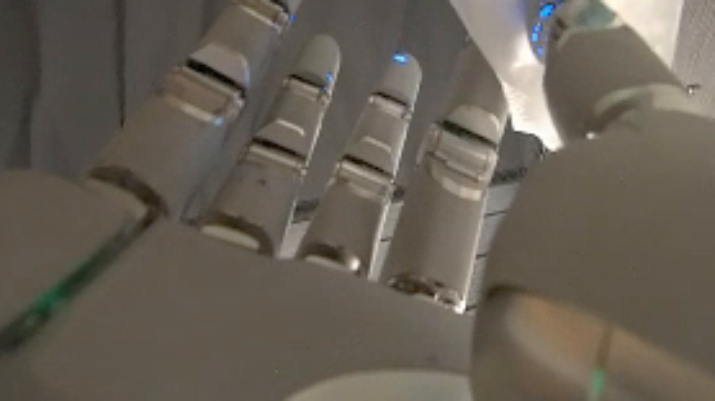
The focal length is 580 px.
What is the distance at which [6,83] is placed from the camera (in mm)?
644

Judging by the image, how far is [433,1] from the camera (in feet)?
2.78

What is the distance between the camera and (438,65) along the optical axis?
0.92 metres

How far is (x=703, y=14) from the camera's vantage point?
1.70 m

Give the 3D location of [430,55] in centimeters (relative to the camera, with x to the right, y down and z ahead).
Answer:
(12.0, -21.7, 89.8)

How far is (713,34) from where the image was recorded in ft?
5.62

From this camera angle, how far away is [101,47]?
66.9 centimetres

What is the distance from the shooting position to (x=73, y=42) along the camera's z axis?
0.65 m

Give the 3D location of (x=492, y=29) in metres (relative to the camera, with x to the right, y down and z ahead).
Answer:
(0.031, -0.036, 0.124)

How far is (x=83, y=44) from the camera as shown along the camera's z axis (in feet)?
2.17

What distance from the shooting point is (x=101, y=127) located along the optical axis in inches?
28.21
